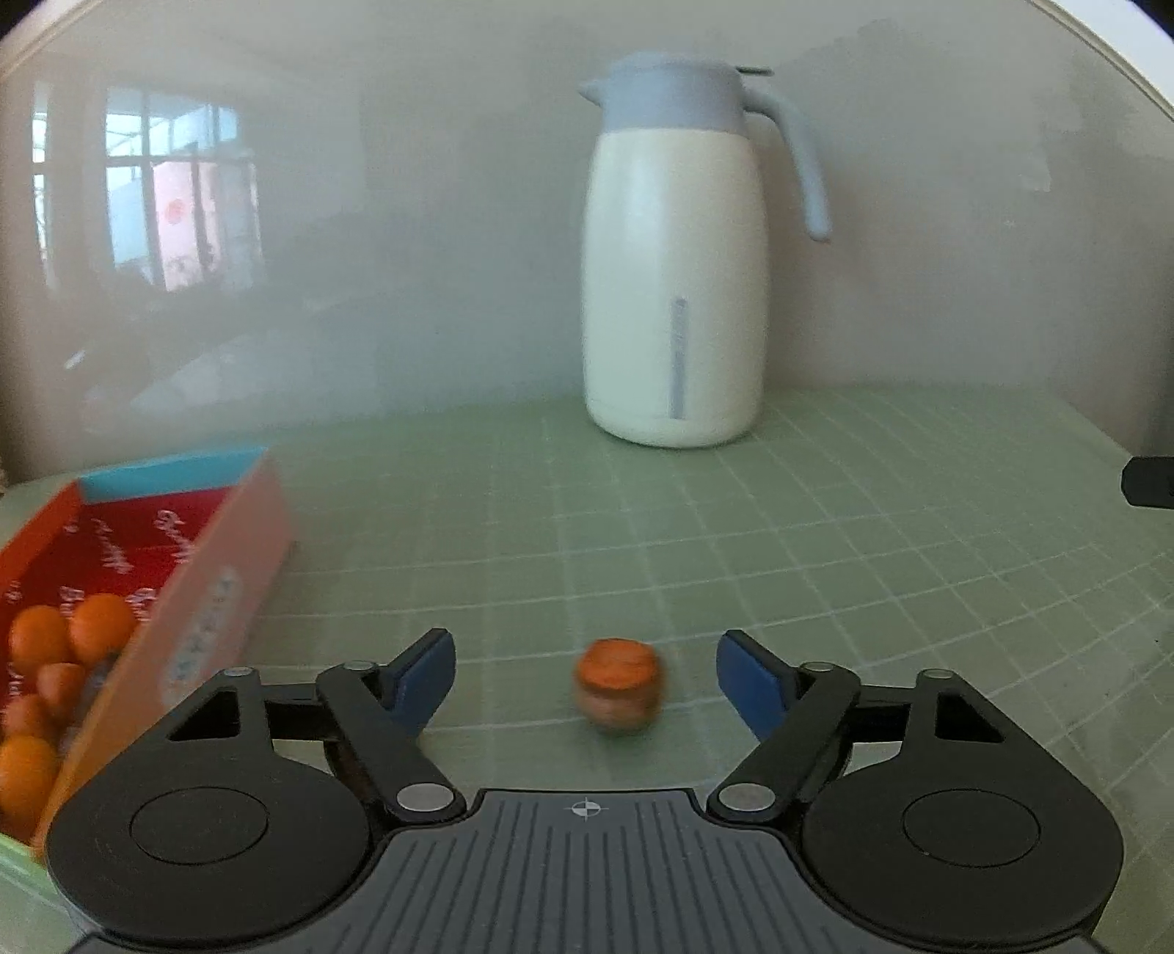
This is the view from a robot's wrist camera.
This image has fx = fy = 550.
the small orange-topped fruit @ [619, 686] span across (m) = 0.030
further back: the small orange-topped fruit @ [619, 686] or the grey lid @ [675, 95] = grey lid
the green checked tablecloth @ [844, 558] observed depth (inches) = 10.2
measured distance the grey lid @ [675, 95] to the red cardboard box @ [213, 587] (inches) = 14.2
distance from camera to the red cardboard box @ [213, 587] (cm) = 18.8
